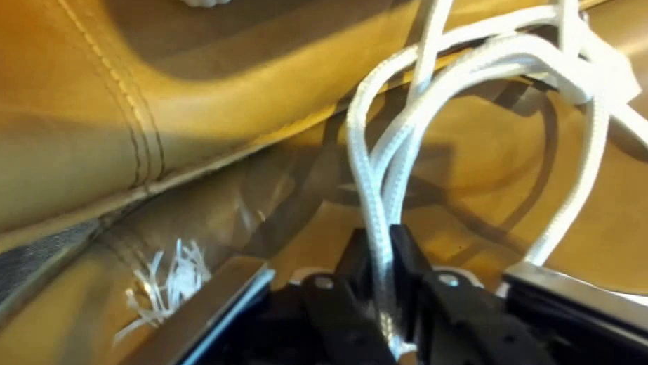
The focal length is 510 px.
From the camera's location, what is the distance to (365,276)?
0.13 meters

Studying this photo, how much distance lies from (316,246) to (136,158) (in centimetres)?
9.0

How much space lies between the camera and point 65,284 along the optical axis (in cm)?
16.3

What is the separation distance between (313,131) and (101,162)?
93 millimetres

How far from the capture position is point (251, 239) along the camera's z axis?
215 mm

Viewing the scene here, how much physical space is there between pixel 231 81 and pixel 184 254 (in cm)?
6.9

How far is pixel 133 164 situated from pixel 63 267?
1.68 inches

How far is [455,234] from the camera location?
245 millimetres

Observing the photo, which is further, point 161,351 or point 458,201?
point 458,201

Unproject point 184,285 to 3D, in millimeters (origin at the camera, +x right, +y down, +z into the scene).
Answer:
(-54, 40, 194)

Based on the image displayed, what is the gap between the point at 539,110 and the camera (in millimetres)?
242

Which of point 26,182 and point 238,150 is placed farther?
point 238,150

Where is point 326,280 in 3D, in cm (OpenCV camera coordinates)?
(0.1, 2.5, 12.8)

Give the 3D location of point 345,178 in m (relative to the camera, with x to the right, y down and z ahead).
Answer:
(0.009, -0.002, 0.225)

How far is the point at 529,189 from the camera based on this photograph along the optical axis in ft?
0.82

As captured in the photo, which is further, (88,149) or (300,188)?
(300,188)

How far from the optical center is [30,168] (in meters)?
0.13

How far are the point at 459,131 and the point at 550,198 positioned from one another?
5.7 centimetres

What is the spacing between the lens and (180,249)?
19.7 cm

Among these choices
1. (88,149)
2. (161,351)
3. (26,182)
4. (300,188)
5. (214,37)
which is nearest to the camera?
(161,351)

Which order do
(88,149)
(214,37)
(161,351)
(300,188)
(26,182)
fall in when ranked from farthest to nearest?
1. (300,188)
2. (214,37)
3. (88,149)
4. (26,182)
5. (161,351)

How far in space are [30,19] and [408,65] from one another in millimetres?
130

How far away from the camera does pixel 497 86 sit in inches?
9.25
